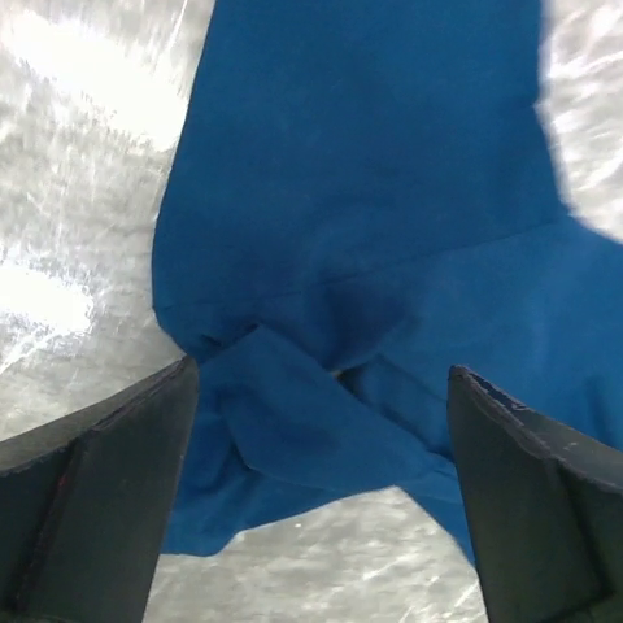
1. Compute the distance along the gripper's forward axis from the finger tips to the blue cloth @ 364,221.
About 125 millimeters.
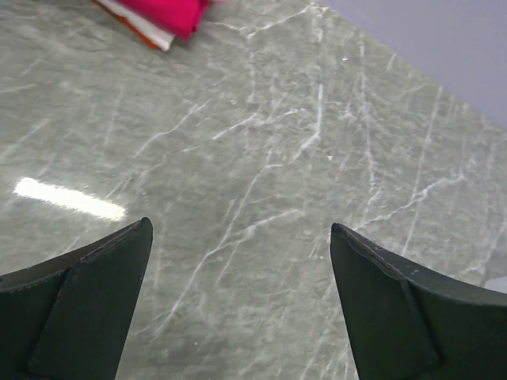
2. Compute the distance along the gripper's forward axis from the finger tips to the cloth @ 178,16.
About 290 millimeters.
